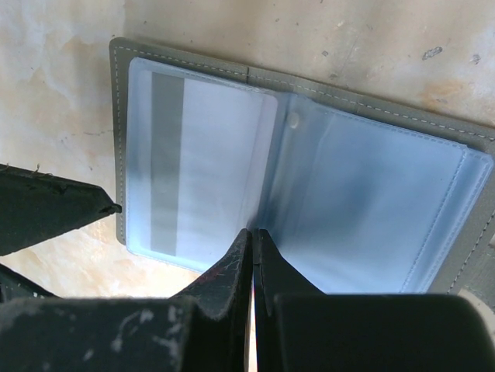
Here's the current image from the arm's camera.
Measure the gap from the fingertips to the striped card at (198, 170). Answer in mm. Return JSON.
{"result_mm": 37}
